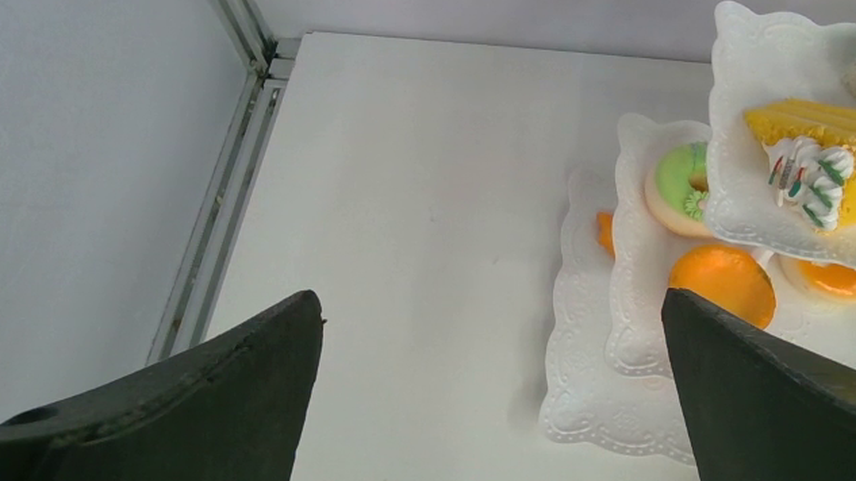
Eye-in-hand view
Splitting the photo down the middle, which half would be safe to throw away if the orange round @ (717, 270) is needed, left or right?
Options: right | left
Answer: left
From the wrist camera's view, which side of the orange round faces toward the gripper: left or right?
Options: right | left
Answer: left
